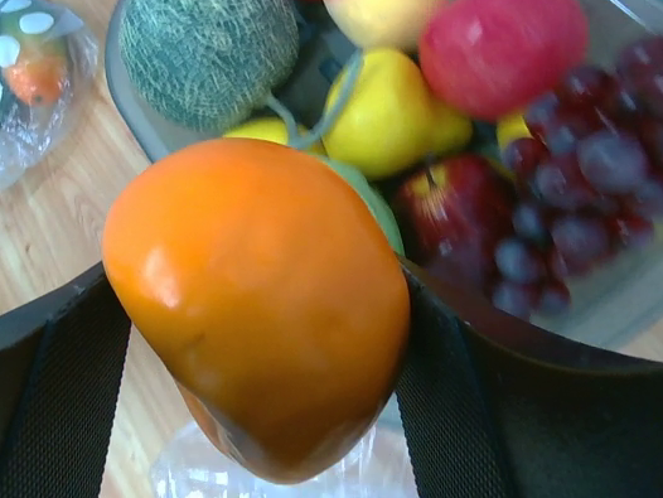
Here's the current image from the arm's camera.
The real width of the orange plastic fruit at (255, 270) is roughly 5.3 cm.
In the comparison between the orange plastic fruit at (255, 270) and the dark green squash at (209, 28), the closer to the camera is the orange plastic fruit.
